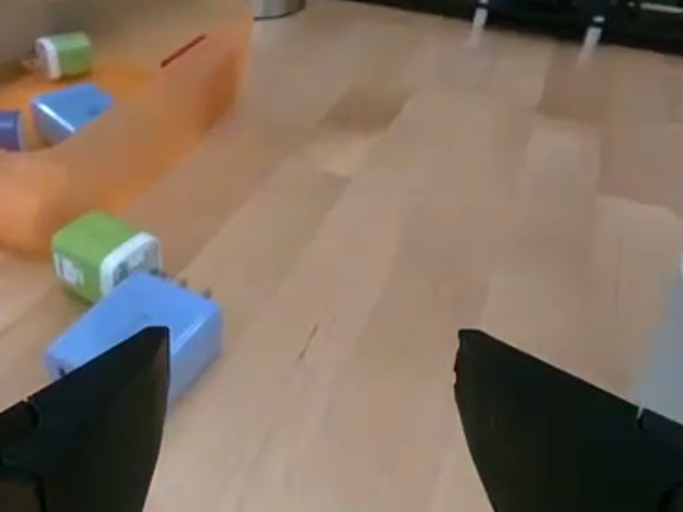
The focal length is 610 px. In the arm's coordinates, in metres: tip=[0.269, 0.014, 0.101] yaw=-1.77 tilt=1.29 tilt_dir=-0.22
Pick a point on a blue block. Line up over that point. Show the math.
Blue block: at (145, 301)
Spot straight below the gripper: below the image
Gap right in the image ≈ -0.049 m
Gap up in the image ≈ 0.111 m
Image right, in the arm's axes = (cos(yaw), sin(yaw)) = (cos(-1.77), sin(-1.77)) = (-0.198, -0.980)
Image up, in the arm's axes = (-sin(yaw), cos(yaw)) = (0.980, -0.198)
Move = gap right * image right + gap up * image up = -0.049 * (-0.198, -0.980) + 0.111 * (0.980, -0.198) = (0.118, 0.026) m
Goal = tip + move = (0.269, 0.014) + (0.118, 0.026) = (0.387, 0.040) m
Length of the move = sqrt(0.118^2 + 0.026^2) = 0.121 m
Lined up already (within 0.02 m)? 0.121 >= 0.02, so no
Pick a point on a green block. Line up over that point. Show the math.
Green block: at (104, 250)
Spot straight below the gripper: below the image
Gap right in the image ≈ -0.070 m
Gap up in the image ≈ 0.137 m
Image right, in the arm's axes = (cos(yaw), sin(yaw)) = (cos(-1.77), sin(-1.77)) = (-0.198, -0.980)
Image up, in the arm's axes = (-sin(yaw), cos(yaw)) = (0.980, -0.198)
Move = gap right * image right + gap up * image up = -0.070 * (-0.198, -0.980) + 0.137 * (0.980, -0.198) = (0.148, 0.041) m
Goal = tip + move = (0.269, 0.014) + (0.148, 0.041) = (0.417, 0.055) m
Length of the move = sqrt(0.148^2 + 0.041^2) = 0.154 m
Lined up already (within 0.02 m)? 0.154 >= 0.02, so no
